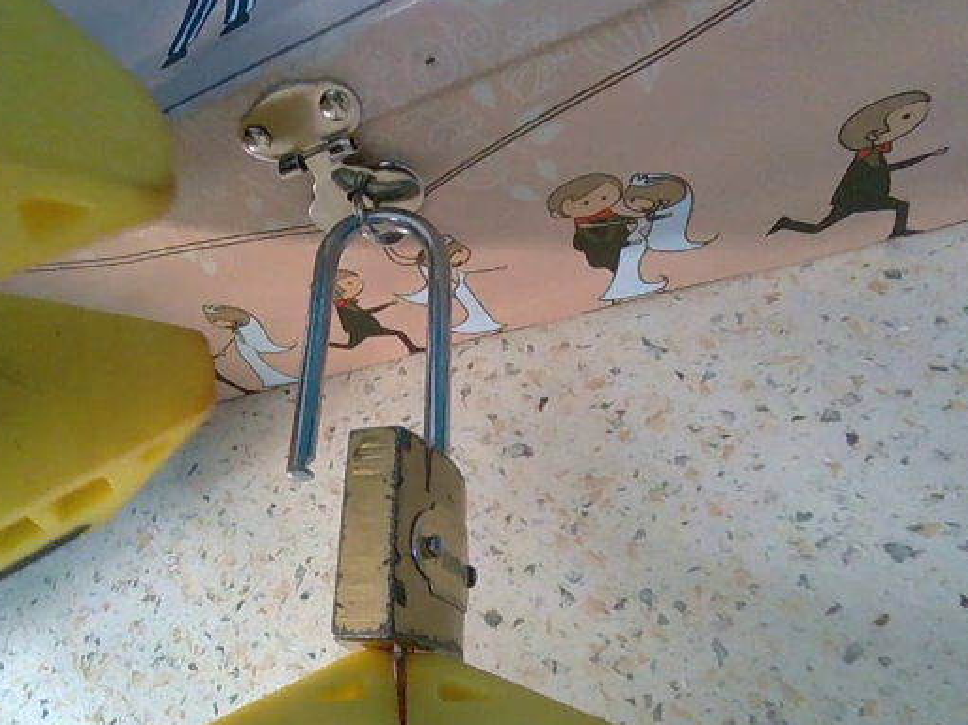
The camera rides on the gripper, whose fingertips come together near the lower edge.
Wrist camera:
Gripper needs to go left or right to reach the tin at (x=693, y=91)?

right

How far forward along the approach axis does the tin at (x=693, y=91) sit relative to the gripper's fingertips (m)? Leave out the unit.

0.058

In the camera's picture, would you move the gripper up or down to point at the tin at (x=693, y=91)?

up

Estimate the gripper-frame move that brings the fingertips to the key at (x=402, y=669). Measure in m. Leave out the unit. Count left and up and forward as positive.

[0.001, 0.009, -0.005]

